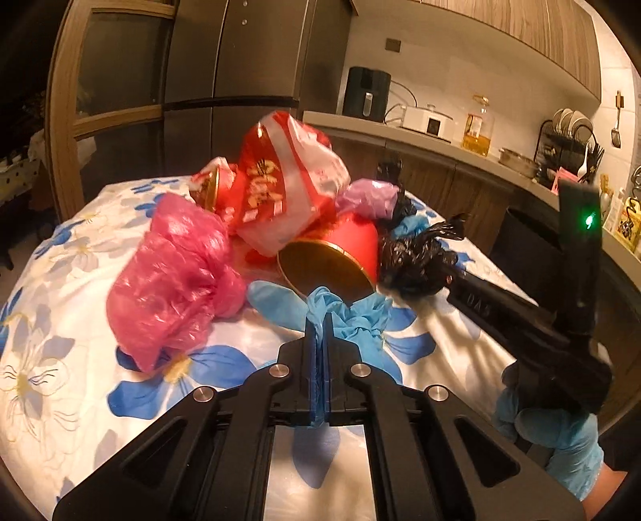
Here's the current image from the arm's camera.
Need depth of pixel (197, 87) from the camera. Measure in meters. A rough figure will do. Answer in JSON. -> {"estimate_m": 0.78}
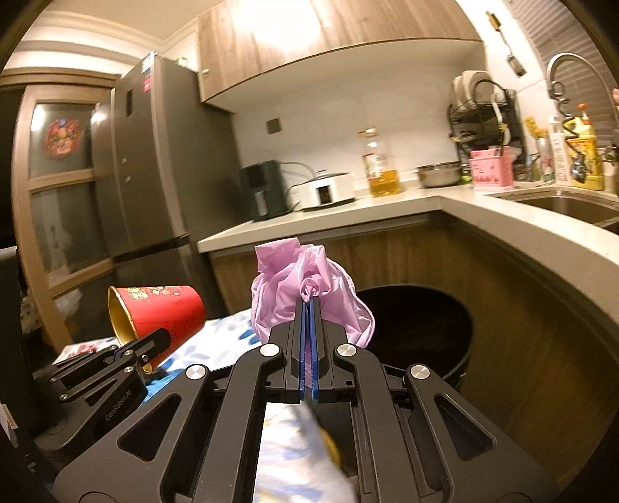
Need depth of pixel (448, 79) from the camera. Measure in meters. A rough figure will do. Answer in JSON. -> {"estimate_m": 0.94}
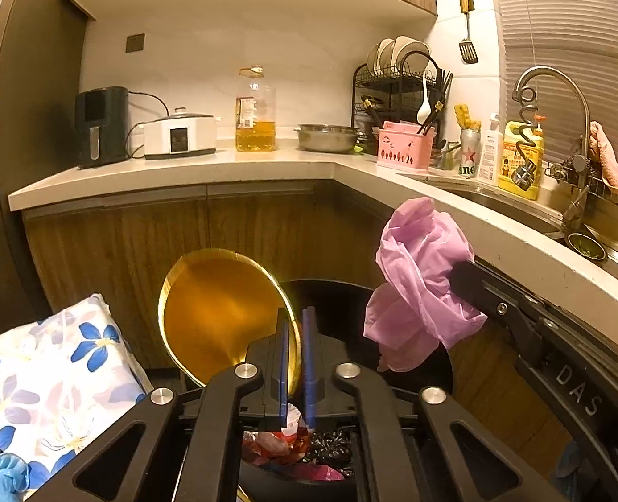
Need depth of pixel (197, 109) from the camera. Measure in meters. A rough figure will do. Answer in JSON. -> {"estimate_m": 1.00}
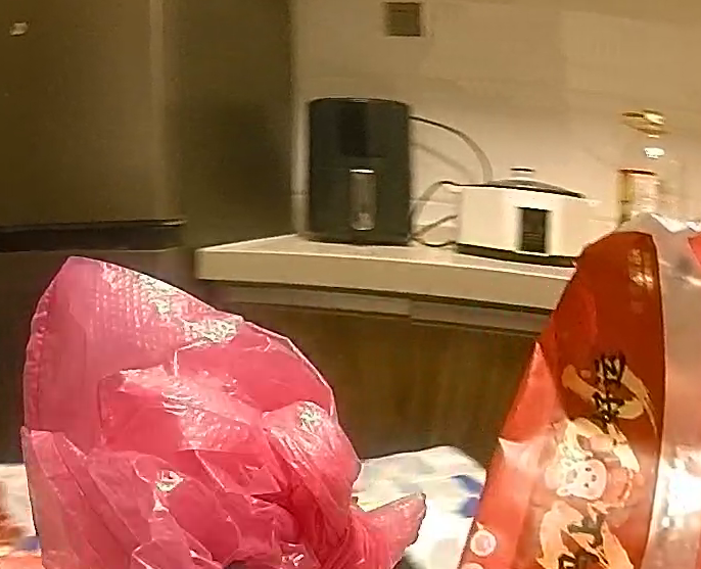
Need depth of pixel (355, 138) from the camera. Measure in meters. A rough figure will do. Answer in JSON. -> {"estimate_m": 1.26}
